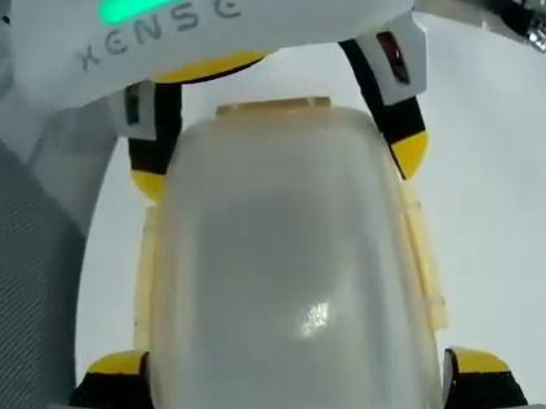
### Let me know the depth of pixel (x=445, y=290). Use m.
0.15

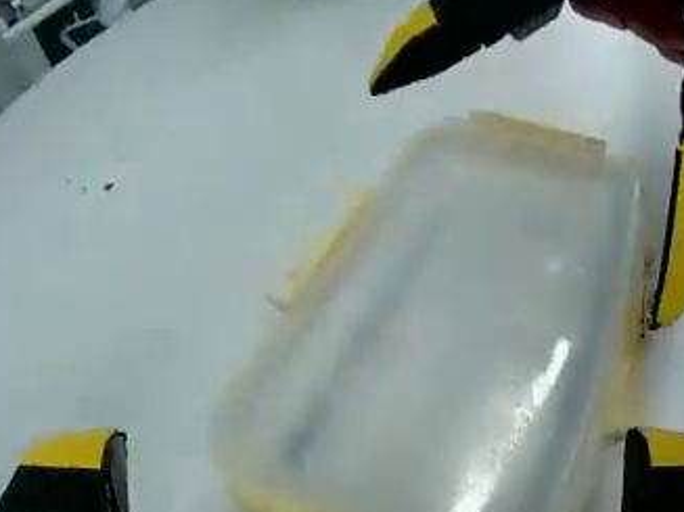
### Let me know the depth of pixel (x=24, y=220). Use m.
0.37

